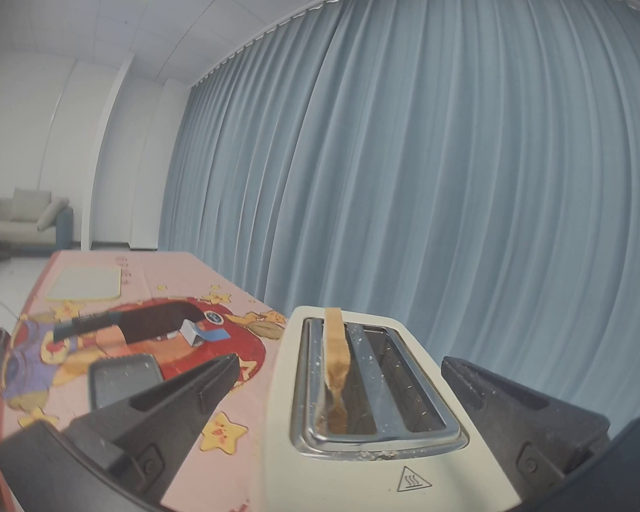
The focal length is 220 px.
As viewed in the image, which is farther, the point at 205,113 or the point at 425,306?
the point at 205,113

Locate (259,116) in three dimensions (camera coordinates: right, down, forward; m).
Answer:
(-0.488, -1.080, 1.490)

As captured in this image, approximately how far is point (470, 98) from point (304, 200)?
957 mm

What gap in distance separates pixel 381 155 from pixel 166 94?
3.998 metres

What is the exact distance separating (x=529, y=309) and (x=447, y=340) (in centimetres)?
33.2

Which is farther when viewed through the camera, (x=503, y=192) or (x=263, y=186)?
(x=263, y=186)

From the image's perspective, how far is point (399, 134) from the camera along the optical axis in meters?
0.823

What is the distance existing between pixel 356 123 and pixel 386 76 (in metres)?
0.295

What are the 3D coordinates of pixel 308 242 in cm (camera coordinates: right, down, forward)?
(-6.0, -7.3, 114.1)

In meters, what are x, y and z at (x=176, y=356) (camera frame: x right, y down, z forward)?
(-0.241, 0.166, 0.309)

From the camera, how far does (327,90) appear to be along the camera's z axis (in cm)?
107.2

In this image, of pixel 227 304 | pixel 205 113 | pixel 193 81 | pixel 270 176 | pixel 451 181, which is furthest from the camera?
pixel 193 81

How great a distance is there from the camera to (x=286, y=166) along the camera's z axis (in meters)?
1.227

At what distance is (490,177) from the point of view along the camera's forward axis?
0.619 metres

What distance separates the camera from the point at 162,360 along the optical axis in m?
0.288

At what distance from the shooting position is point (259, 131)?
4.680 feet

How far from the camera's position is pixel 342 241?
1.002m

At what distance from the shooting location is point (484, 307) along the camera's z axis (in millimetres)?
660

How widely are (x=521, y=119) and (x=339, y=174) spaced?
33.74 inches

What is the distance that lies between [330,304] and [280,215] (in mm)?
565

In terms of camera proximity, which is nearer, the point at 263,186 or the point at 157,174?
the point at 263,186

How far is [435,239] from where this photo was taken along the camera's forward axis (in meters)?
0.758

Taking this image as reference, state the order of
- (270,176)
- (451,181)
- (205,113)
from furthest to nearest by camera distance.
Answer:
(205,113)
(270,176)
(451,181)
